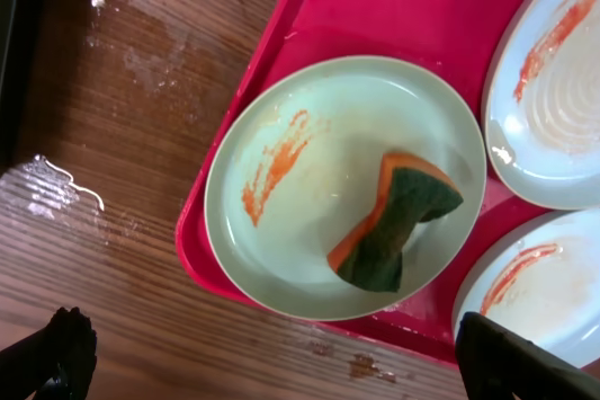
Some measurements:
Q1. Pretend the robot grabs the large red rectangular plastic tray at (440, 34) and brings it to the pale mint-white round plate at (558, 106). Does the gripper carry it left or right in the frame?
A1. Right.

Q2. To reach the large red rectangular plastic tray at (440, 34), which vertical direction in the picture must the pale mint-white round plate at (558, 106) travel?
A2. Up.

